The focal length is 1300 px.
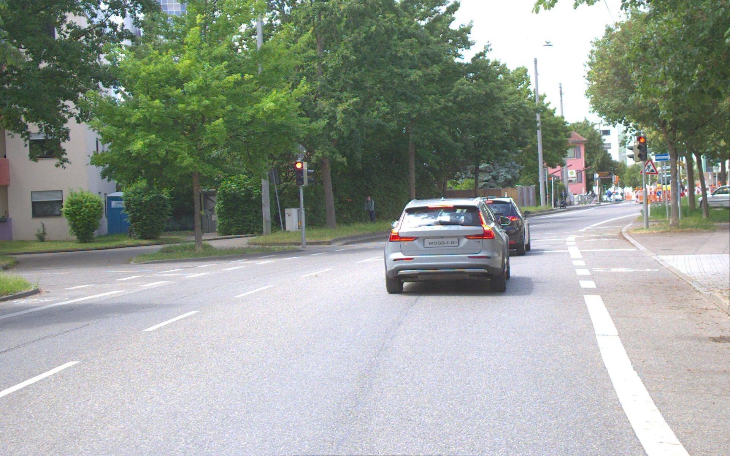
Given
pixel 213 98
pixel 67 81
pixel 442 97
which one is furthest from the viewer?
pixel 442 97

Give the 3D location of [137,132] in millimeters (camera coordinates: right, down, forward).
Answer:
(-7250, -2924, 41879)

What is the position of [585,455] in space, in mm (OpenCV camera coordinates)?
(1321, 1366, 7717)

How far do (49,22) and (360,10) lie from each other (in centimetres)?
1275

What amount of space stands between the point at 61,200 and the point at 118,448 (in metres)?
54.3

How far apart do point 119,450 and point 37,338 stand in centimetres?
806

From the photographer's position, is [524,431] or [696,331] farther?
[696,331]

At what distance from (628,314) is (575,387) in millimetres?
6592

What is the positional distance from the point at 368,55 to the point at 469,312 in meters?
37.1

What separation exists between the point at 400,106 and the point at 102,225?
16045 mm

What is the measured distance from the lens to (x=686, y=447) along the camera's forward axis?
8.07 meters

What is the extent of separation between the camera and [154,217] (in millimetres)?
58810

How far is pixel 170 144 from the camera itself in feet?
137

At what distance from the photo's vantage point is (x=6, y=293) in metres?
24.6

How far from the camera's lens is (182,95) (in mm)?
44013

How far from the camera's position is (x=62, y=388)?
35.3 feet

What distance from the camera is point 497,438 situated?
26.8 ft

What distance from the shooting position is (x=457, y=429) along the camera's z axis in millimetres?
8542

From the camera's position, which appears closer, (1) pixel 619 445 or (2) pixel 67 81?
(1) pixel 619 445

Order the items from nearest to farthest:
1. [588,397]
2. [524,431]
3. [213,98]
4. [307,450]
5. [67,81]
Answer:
[307,450], [524,431], [588,397], [213,98], [67,81]

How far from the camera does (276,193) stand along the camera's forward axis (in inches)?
2175

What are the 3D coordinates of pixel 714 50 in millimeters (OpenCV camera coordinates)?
(5270, -2577, 19530)

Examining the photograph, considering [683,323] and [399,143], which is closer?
[683,323]
